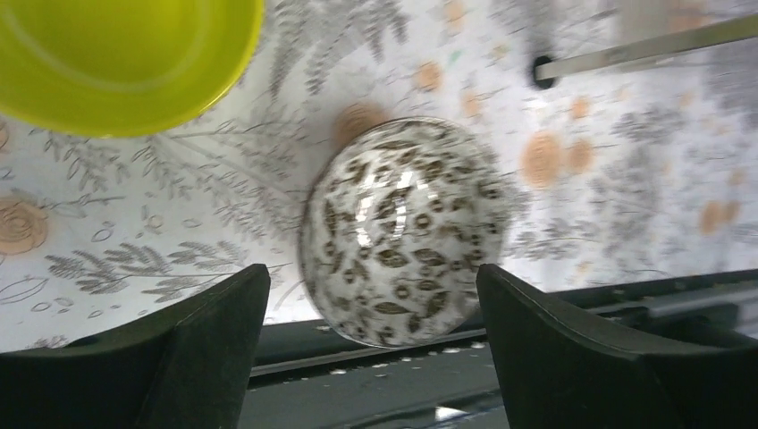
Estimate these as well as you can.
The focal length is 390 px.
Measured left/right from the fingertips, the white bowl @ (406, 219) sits 1.7 centimetres to the right.
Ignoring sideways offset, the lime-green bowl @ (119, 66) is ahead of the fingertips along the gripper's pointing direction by 8.0 centimetres.
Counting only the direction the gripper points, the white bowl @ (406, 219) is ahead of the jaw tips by 6.2 centimetres.
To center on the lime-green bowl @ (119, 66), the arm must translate left.
